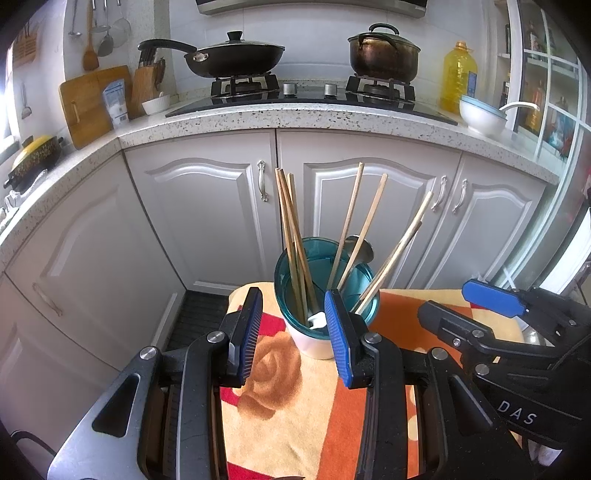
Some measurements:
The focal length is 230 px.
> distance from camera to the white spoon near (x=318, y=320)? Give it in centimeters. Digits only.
20.5
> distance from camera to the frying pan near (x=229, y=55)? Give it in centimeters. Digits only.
44.0
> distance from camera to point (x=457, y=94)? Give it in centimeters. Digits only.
57.3
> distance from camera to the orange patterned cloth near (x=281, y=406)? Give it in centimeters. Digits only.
24.6
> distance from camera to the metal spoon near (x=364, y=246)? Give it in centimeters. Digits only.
24.9
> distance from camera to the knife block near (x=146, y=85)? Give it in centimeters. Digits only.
59.5
